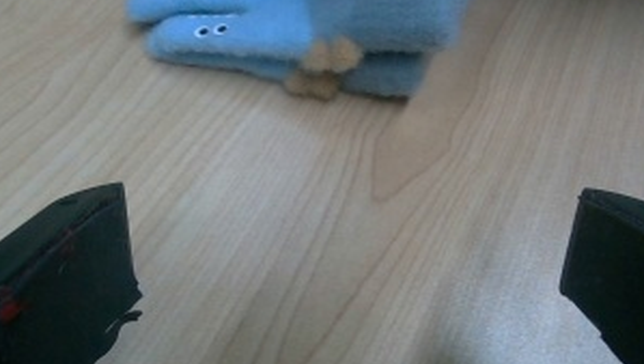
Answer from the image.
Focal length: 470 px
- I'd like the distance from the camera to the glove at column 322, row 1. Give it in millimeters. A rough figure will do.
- 163 millimeters
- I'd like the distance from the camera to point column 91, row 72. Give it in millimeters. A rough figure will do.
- 176 millimeters
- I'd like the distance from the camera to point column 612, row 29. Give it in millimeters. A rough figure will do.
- 198 millimeters
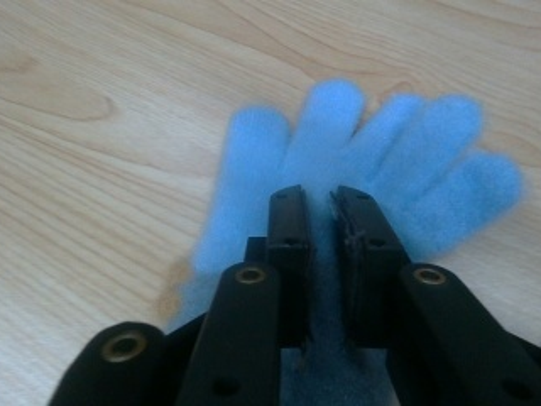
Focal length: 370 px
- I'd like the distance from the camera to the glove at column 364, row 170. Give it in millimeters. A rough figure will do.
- 105 millimeters
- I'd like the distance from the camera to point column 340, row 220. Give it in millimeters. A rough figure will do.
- 91 millimeters
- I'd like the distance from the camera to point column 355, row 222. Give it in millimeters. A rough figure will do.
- 82 millimeters
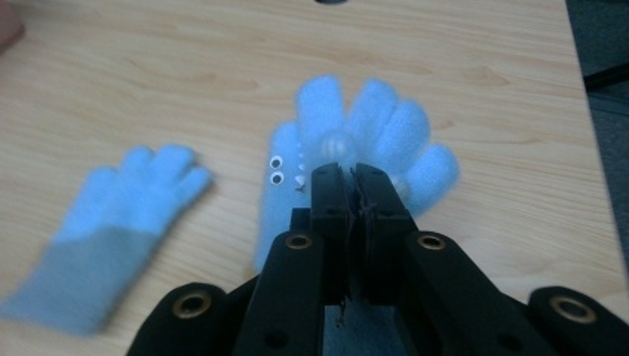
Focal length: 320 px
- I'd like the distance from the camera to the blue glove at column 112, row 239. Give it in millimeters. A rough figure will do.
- 193 millimeters
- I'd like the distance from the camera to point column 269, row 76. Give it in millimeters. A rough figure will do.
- 291 millimeters
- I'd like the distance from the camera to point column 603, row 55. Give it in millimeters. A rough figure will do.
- 1224 millimeters
